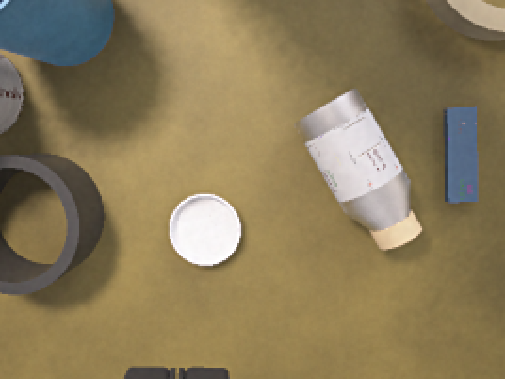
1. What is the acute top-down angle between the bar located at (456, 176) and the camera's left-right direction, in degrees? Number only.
88
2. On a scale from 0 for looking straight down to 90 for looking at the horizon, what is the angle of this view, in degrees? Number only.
6
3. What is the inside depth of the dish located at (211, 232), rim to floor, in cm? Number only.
0.9
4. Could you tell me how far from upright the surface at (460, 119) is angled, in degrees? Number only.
90
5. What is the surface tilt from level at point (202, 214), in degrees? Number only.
0
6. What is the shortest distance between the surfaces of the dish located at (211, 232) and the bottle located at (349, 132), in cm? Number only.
6.6
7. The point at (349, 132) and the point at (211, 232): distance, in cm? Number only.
12.3
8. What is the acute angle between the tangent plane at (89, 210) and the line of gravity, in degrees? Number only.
0
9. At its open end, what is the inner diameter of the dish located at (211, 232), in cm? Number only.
4.9
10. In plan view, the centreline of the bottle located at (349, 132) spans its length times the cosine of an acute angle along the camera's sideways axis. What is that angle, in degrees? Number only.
60
